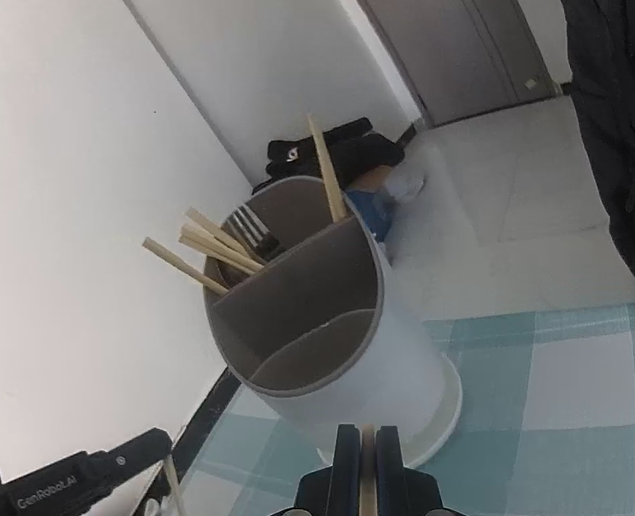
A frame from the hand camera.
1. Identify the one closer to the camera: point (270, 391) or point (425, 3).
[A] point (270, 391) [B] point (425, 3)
[A] point (270, 391)
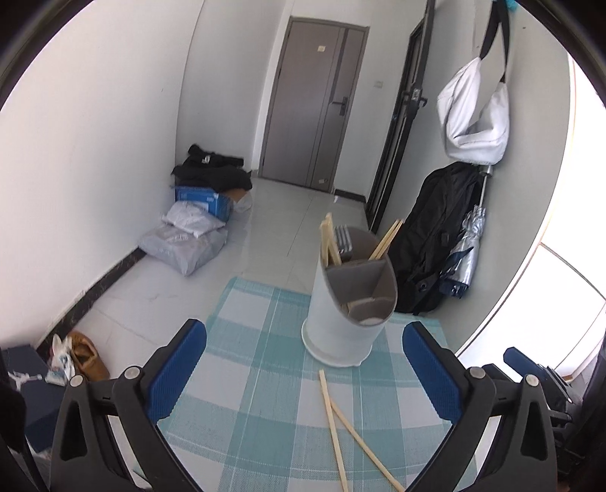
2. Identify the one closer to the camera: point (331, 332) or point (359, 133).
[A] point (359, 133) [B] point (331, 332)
[B] point (331, 332)
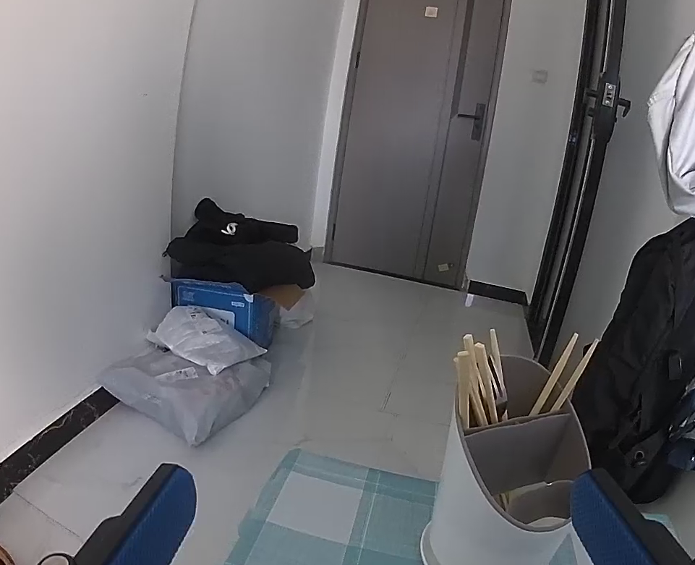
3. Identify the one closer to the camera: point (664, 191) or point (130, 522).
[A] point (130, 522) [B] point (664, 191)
[A] point (130, 522)
